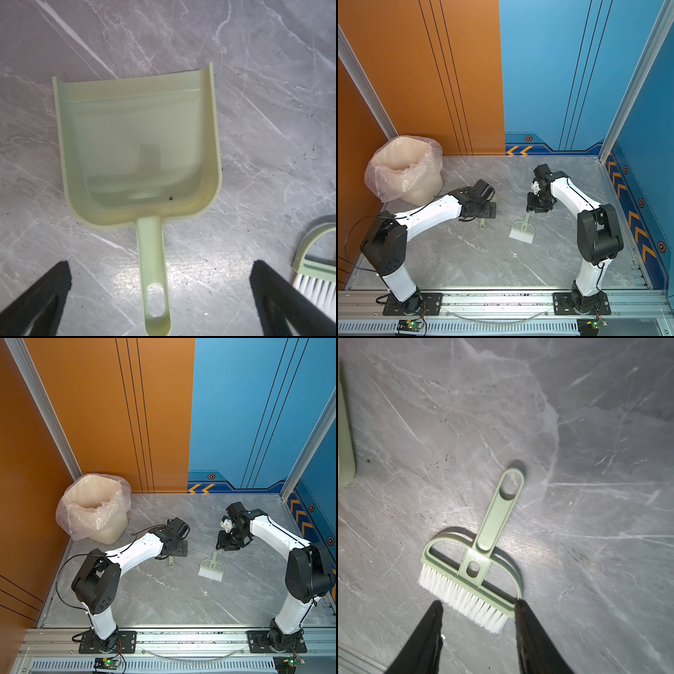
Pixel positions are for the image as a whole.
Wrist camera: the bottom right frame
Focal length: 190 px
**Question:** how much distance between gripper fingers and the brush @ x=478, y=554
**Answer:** 81 millimetres

